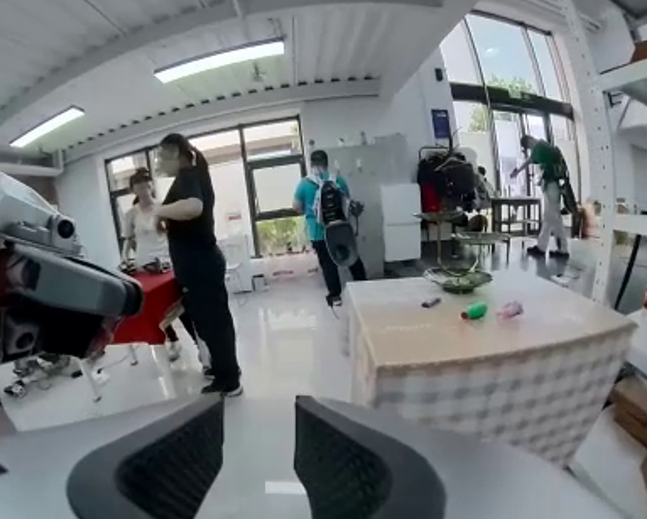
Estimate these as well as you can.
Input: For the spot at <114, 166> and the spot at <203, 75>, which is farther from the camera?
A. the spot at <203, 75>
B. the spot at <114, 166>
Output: B.
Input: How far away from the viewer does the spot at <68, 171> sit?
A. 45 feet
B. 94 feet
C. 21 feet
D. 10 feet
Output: D.
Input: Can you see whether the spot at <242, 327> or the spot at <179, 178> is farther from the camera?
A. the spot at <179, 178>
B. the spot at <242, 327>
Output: B.
